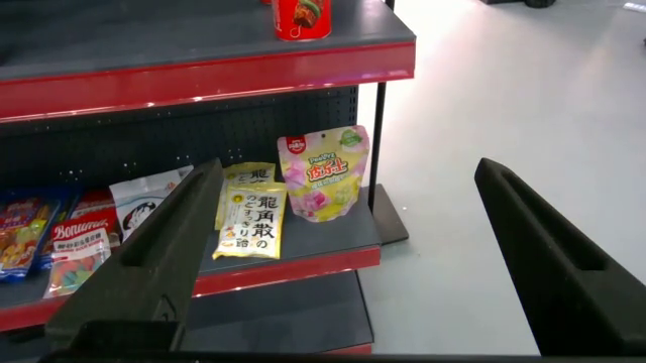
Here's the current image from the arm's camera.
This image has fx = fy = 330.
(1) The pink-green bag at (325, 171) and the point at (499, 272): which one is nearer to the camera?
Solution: the pink-green bag at (325, 171)
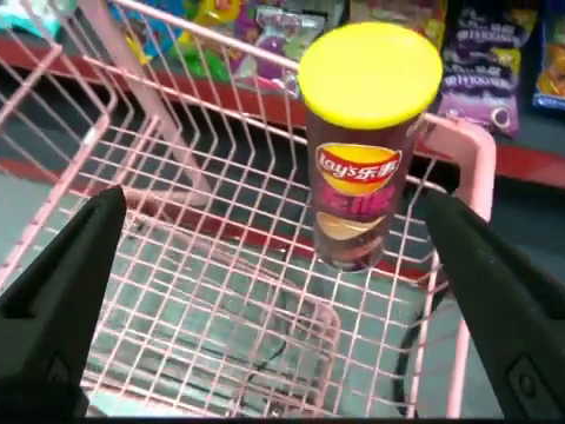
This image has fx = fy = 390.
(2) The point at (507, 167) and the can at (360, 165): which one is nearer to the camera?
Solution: the can at (360, 165)
